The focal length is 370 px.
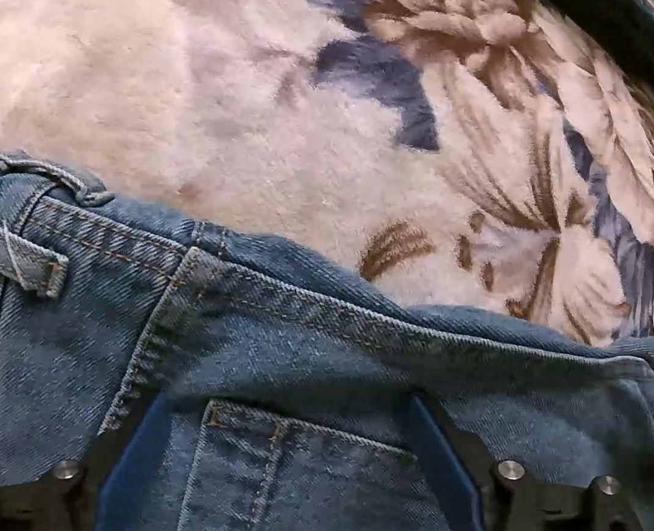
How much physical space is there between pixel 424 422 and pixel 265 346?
53mm

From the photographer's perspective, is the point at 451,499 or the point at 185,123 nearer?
the point at 451,499

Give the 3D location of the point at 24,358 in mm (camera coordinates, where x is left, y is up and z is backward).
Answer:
(105, -31, -96)

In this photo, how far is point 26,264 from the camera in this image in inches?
3.75

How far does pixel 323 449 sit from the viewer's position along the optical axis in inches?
4.47

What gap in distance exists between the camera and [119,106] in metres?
0.117

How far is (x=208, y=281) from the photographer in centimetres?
10.7

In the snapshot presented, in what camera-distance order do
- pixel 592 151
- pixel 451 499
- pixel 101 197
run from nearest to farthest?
pixel 451 499 → pixel 101 197 → pixel 592 151

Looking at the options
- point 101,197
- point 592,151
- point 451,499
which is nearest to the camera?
point 451,499

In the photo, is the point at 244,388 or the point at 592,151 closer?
the point at 244,388

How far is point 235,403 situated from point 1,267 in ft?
0.319

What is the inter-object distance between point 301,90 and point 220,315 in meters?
0.089

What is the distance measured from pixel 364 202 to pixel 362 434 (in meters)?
0.080

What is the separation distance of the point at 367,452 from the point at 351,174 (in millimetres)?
97

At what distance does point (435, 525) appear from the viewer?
0.112m

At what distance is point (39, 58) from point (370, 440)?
0.211 meters

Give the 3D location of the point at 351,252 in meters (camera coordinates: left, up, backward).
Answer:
(-0.008, 0.004, -0.127)

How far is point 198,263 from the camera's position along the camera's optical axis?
4.16 inches

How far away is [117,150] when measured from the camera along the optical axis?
0.115m

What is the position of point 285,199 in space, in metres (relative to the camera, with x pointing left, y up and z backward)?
(0.014, 0.022, -0.125)

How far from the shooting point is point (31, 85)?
0.361ft

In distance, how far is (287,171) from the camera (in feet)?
0.415

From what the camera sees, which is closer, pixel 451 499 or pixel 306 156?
pixel 451 499
